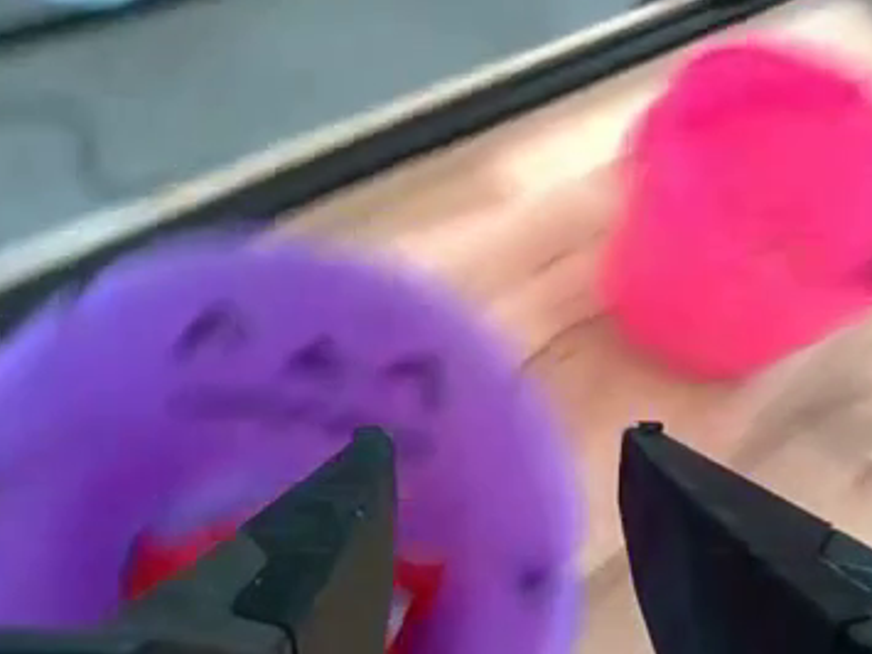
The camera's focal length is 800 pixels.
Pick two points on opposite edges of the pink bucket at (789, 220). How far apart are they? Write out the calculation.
Real span ≈ 13.8 cm
Edge pixels: (693, 63), (823, 336)
Span in pixels = √((823 − 693)² + (336 − 63)²) = 302 px
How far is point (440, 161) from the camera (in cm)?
45.2
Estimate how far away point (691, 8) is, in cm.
55.1
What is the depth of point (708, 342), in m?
0.374
